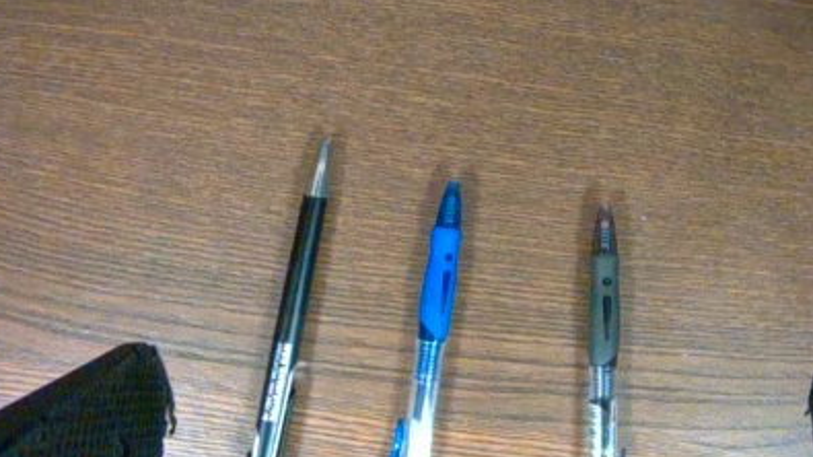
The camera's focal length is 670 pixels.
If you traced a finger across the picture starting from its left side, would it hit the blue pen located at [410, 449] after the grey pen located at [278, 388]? yes
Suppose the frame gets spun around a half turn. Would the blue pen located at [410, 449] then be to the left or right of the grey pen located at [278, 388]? left
